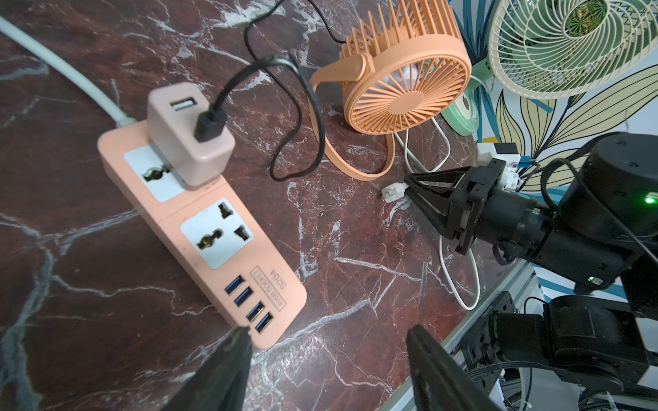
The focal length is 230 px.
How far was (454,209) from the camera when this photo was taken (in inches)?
10.03

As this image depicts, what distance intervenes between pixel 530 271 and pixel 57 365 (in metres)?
0.781

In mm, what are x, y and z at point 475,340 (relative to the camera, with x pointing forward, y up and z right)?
(330, -182, 213)

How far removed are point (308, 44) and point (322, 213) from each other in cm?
21.7

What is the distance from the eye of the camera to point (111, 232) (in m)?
0.145

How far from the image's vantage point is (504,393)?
1.162 ft

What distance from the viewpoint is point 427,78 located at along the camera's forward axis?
21.9cm

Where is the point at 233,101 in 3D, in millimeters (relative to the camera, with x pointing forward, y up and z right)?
(220, 93, -90)

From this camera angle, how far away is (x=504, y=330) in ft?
1.128

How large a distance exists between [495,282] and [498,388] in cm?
16.6

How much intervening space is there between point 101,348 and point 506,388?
0.506 m

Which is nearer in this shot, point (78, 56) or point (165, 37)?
point (78, 56)

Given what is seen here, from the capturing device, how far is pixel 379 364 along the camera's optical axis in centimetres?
23.8

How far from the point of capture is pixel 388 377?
23.9 cm

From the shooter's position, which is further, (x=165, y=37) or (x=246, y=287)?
(x=165, y=37)

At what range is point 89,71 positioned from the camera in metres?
0.161

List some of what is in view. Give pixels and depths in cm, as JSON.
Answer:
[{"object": "pink adapter", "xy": [189, 131], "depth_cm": 11.6}, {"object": "salmon-orange power strip", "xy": [199, 221], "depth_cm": 14.9}]

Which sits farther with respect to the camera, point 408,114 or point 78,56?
point 408,114
